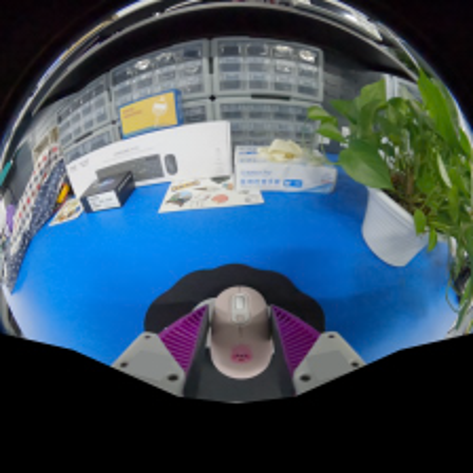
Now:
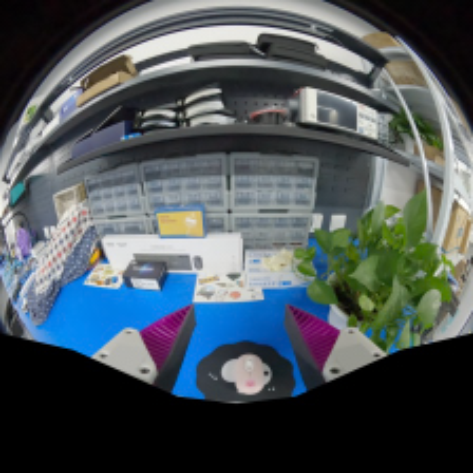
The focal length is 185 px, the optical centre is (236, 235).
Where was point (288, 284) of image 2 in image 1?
[297, 184]
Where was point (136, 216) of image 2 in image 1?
[102, 128]
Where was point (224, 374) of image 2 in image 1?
hidden
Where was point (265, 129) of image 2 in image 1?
[251, 4]
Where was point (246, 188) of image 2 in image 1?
[233, 71]
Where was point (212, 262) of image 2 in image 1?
[189, 162]
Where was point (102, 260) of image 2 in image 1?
[70, 197]
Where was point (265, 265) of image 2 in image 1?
[263, 153]
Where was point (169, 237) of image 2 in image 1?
[135, 135]
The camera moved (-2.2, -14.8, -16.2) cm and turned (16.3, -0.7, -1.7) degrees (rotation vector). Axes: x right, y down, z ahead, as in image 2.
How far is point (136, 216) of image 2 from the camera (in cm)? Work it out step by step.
Same point in image 1: (102, 128)
Lens distortion: too large to triangulate
Estimated depth ≈ 60.1 cm
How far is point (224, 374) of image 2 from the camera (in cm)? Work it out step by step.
Same point in image 1: hidden, so can't triangulate
Estimated depth ≈ 31.3 cm
